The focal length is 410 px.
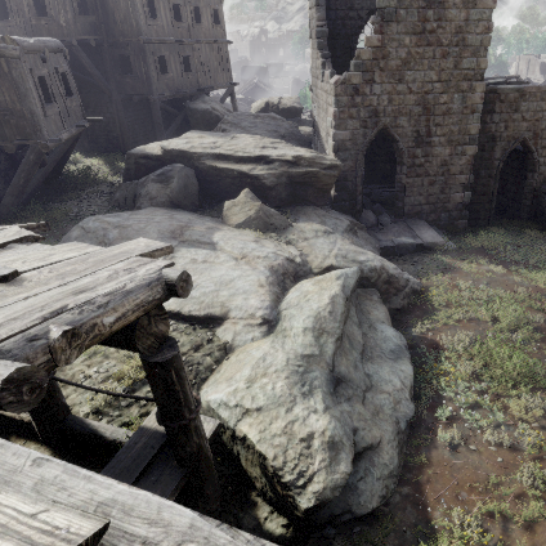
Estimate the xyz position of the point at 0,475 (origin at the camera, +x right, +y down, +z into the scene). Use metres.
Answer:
(-1.13, 0.83, 1.98)

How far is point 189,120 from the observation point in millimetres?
24468

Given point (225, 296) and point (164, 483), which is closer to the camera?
point (164, 483)

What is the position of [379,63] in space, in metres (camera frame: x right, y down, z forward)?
(3.93, -7.73, 14.09)

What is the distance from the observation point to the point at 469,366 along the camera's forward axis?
351 inches

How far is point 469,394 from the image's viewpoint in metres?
8.29

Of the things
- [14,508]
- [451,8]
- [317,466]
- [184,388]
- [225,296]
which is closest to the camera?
[14,508]

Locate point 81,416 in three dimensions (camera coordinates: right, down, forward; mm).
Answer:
(-2875, 2142, 6980)

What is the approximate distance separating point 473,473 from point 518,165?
17703 millimetres

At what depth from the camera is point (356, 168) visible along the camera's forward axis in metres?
15.9

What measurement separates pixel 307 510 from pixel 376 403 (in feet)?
9.01

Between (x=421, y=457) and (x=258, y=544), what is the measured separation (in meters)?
6.41

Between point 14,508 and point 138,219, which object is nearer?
point 14,508

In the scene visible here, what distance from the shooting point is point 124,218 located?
12279 mm

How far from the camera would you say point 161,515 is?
1.77 m

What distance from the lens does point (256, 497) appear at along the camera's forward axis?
21.2ft

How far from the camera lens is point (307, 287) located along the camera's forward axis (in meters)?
9.16

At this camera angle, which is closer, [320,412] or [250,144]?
[320,412]

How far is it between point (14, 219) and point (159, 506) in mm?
14839

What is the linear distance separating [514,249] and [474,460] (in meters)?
11.1

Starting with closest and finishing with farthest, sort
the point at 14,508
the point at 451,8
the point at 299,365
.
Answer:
the point at 14,508, the point at 299,365, the point at 451,8

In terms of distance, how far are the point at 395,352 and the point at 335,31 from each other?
16095 mm

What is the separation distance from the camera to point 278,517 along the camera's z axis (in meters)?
6.25
